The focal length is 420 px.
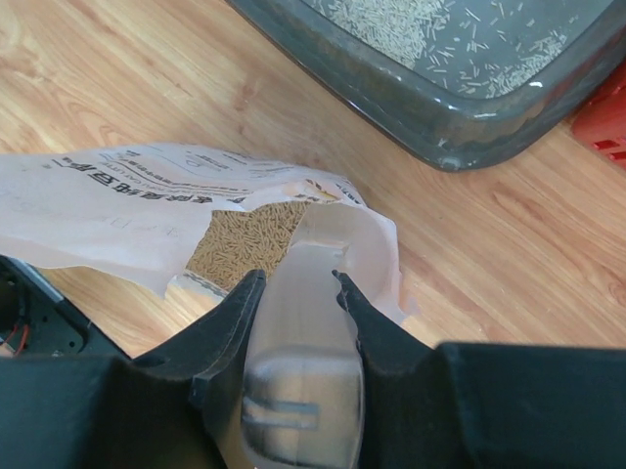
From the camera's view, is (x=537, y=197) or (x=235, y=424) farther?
(x=537, y=197)

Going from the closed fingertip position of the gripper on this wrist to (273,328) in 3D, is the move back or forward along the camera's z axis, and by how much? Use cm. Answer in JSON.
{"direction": "back", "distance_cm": 5.7}

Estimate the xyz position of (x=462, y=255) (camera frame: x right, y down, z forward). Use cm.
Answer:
(13.3, 1.9, 38.0)

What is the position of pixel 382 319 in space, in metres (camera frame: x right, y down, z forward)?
(0.016, 0.020, 0.098)

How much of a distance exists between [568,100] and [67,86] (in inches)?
17.56

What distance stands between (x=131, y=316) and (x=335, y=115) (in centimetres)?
28.9

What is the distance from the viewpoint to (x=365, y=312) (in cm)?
10.4

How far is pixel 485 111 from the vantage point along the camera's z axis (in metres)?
0.253

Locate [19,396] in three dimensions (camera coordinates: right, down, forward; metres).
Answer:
(-0.023, 0.013, 0.032)

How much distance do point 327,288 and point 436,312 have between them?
0.293 meters

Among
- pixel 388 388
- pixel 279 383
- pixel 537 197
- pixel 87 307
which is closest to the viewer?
pixel 388 388

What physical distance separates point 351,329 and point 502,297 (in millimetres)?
329

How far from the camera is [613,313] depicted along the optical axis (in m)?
0.368

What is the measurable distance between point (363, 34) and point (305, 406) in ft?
1.190

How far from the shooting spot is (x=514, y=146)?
0.966ft

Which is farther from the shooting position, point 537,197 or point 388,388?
point 537,197

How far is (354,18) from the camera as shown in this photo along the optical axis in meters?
0.369

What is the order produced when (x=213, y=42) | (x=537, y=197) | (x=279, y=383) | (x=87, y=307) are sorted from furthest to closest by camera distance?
(x=87, y=307), (x=213, y=42), (x=537, y=197), (x=279, y=383)

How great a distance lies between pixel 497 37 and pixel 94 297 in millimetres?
456

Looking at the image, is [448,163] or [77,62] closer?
[448,163]

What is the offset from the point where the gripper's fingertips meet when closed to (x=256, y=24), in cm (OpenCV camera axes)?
(-3.1, -17.9, 17.1)

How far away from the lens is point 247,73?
39.0 centimetres

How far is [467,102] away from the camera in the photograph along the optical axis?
256 mm

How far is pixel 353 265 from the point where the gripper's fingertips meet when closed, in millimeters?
30

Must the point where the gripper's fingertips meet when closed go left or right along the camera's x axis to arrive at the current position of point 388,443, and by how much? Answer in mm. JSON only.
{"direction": "right", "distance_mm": 23}

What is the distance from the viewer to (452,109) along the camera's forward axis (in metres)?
0.258

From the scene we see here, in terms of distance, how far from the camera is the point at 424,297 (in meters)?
0.388
